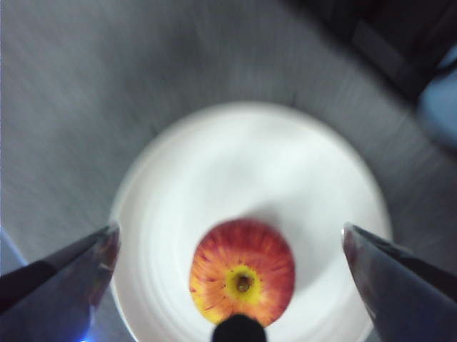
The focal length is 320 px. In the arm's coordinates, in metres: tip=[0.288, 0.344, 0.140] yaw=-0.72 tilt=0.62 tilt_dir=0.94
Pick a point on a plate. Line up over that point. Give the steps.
Plate: at (214, 178)
Spot straight below the gripper: (239, 237)
Error right in the image ≈ -0.022 m
Error up in the image ≈ 0.047 m
Image right, in the arm's axes = (cos(yaw), sin(yaw)) = (cos(-0.72), sin(-0.72)) = (0.752, -0.659)
Image up, in the arm's axes = (-sin(yaw), cos(yaw)) = (0.659, 0.752)
Move = error right * image right + error up * image up = -0.022 * (0.752, -0.659) + 0.047 * (0.659, 0.752) = (0.014, 0.050) m
New position = tip + move = (0.288, 0.344) + (0.014, 0.050) = (0.302, 0.394) m
Distance to move = sqrt(0.014^2 + 0.050^2) = 0.052 m
Lined up already (within 0.02 m)? 0.052 >= 0.02, so no
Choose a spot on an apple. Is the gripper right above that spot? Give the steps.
Apple: at (243, 278)
Spot straight below the gripper: (239, 237)
Error right in the image ≈ 0.002 m
Error up in the image ≈ -0.024 m
Image right, in the arm's axes = (cos(yaw), sin(yaw)) = (cos(-0.72), sin(-0.72)) = (0.752, -0.659)
Image up, in the arm's axes = (-sin(yaw), cos(yaw)) = (0.659, 0.752)
Move = error right * image right + error up * image up = 0.002 * (0.752, -0.659) + (-0.024) * (0.659, 0.752) = (-0.014, -0.019) m
New position = tip + move = (0.288, 0.344) + (-0.014, -0.019) = (0.274, 0.325) m
Distance to move = sqrt((-0.014)^2 + (-0.019)^2) = 0.024 m
Lined up (within 0.02 m)? 0.024 >= 0.02, so no
